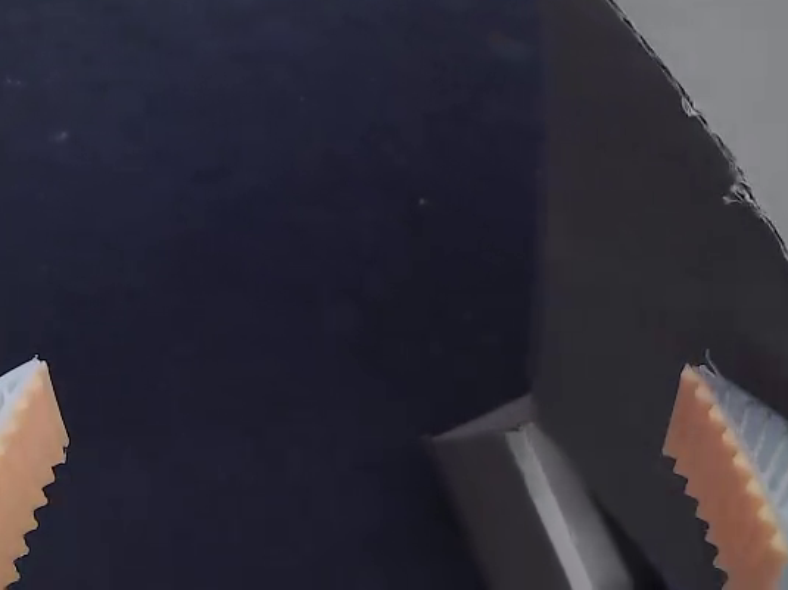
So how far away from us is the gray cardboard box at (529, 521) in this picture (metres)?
around 0.196 m

